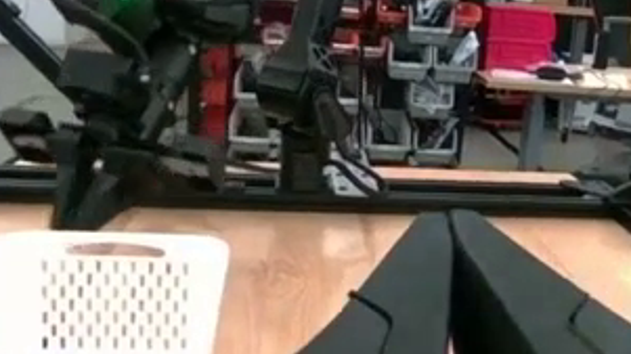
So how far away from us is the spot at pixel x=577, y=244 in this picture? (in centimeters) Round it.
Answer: Approx. 69 cm
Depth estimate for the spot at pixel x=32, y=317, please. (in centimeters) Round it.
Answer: Approx. 45 cm
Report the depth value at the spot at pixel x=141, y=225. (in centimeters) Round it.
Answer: Approx. 69 cm
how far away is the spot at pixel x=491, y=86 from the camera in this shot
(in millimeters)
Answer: Approx. 2196 mm
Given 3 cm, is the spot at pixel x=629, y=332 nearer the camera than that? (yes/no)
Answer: No
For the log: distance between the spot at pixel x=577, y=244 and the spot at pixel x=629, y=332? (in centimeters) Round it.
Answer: Approx. 67 cm
